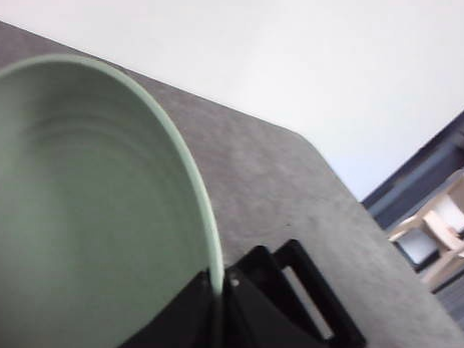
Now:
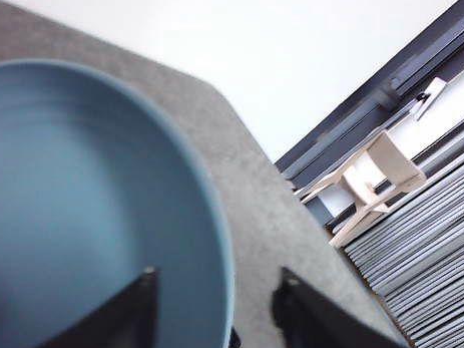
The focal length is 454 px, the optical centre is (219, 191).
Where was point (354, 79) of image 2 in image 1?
[434, 125]
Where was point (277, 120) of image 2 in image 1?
[359, 166]
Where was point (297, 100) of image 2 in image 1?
[379, 146]
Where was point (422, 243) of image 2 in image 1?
out of view
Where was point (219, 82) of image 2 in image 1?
[309, 133]
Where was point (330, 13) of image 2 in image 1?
[410, 68]
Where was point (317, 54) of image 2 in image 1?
[398, 104]
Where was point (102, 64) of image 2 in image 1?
[219, 124]
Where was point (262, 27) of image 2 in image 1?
[348, 84]
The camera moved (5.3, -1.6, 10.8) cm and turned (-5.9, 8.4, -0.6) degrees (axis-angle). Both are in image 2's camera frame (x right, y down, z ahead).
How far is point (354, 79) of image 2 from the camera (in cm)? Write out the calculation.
In image 1: (434, 125)
Lens distortion: small
Without the rotation = (434, 125) rotated by (5.9, -8.4, 0.6) degrees = (361, 83)
Disparity in x = 361 - 354 = 7 px, too small to triangulate
Depth by eye ≈ 128.4 cm
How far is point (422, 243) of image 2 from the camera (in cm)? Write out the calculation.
In image 1: out of view, so can't triangulate
Depth by eye ≈ 311.5 cm
